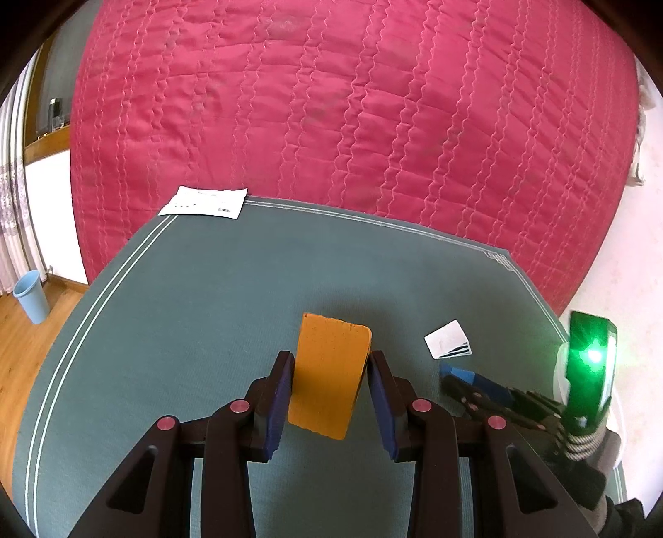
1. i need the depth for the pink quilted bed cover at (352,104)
369 mm
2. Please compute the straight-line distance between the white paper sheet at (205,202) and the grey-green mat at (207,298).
239 mm
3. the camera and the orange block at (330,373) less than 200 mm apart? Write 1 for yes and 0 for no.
1
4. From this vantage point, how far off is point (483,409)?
142 mm
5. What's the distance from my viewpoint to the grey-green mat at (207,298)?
247 mm
